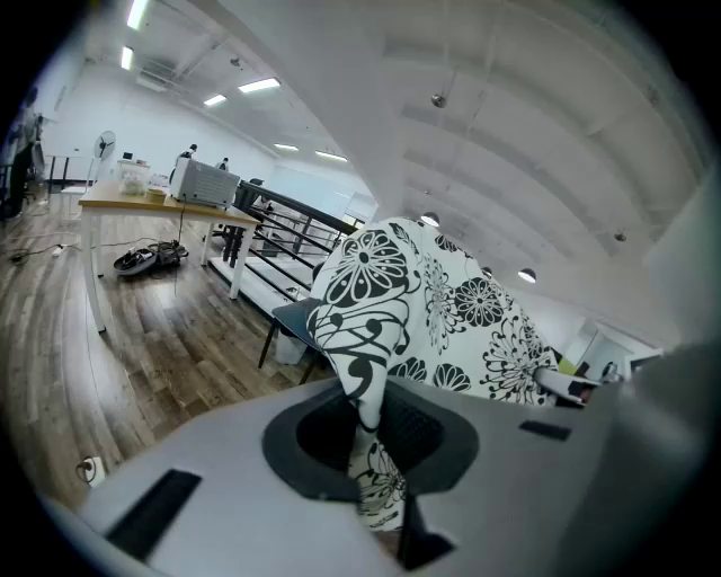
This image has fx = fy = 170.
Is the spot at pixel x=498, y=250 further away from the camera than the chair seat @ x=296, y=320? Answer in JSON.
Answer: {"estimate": true}
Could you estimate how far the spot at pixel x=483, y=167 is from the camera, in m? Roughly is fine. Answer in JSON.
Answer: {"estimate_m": 2.7}
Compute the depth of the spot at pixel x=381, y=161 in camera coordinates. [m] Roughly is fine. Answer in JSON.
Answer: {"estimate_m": 3.2}
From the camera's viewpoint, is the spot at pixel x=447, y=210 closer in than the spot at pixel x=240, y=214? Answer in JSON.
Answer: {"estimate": false}
